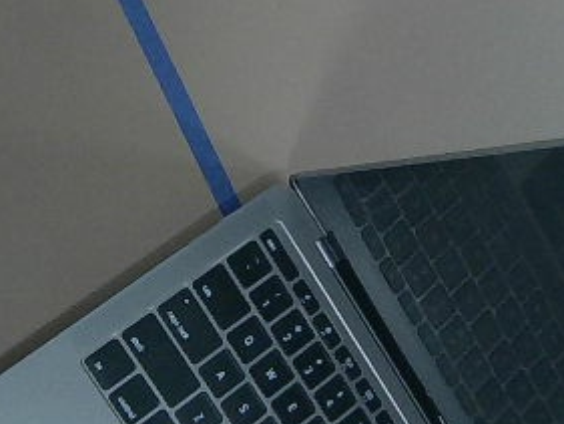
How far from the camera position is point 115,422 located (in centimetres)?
41.6

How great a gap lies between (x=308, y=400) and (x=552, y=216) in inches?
7.33

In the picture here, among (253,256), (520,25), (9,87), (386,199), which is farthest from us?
(520,25)

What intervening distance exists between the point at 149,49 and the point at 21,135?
0.223 feet

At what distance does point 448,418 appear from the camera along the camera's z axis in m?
0.458

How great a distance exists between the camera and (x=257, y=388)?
434mm

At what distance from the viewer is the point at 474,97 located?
46.7 centimetres

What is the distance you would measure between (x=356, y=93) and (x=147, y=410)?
175mm

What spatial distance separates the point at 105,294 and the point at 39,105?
88 mm

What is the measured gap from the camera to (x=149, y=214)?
0.422 meters

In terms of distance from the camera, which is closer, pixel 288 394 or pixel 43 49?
pixel 43 49

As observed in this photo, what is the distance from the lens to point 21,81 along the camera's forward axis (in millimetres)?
402

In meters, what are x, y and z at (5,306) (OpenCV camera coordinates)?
(-0.118, 0.040, 0.406)

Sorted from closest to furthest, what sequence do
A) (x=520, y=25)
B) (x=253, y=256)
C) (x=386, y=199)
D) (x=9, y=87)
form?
(x=386, y=199) < (x=9, y=87) < (x=253, y=256) < (x=520, y=25)

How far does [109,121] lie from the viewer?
41.4 cm

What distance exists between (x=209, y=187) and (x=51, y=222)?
0.235ft

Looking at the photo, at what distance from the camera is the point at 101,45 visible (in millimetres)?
411

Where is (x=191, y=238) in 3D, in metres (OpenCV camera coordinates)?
(-0.041, 0.012, 0.428)

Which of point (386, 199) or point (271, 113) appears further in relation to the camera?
point (271, 113)

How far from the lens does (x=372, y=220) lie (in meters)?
0.397

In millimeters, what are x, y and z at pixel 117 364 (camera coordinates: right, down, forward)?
(-72, 66, 415)

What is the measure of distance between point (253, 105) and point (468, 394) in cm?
16.3

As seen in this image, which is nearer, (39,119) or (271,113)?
(39,119)
